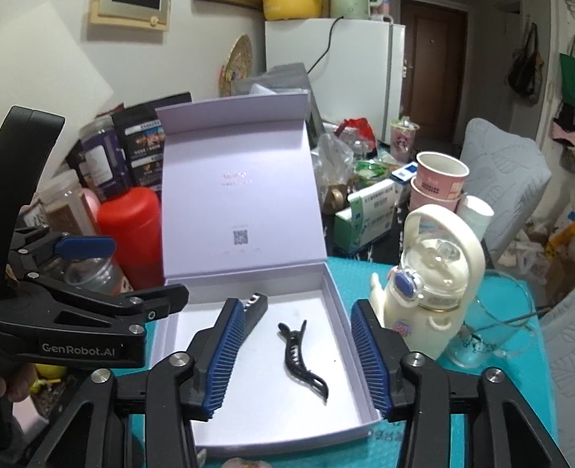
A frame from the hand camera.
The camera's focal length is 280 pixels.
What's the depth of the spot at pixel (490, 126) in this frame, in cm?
approx. 62 cm
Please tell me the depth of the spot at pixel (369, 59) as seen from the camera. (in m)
approx. 0.80 m
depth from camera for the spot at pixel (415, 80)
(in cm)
approx. 298 cm
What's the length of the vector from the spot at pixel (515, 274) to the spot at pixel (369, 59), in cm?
approx. 150 cm
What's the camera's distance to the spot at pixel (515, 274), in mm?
approx. 1285 mm
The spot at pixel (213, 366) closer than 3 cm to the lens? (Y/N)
N
